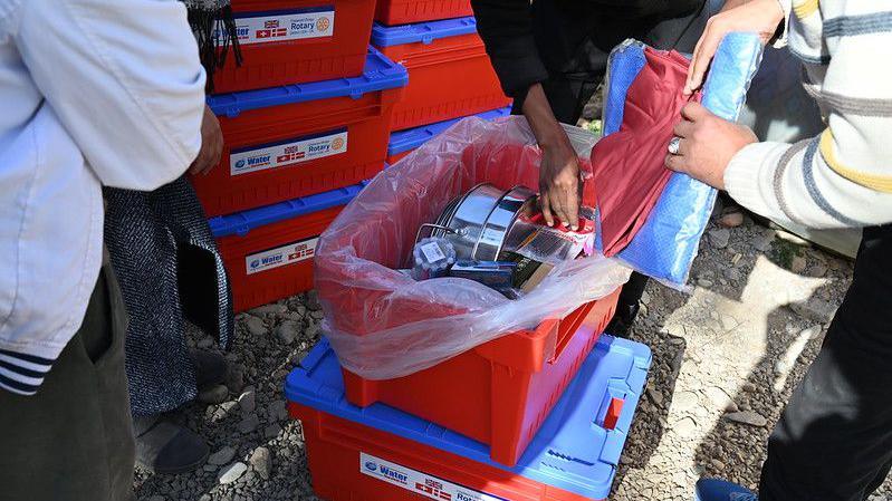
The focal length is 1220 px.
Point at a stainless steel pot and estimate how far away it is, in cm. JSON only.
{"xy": [480, 220], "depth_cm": 261.7}
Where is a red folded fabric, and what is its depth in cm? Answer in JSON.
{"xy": [639, 148], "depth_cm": 251.9}
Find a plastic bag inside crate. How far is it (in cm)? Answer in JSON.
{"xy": [438, 307], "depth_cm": 228.8}
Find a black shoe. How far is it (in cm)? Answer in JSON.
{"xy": [168, 446], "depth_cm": 272.7}
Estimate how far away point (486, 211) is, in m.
2.636
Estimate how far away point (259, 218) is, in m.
3.074
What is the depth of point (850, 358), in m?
2.238
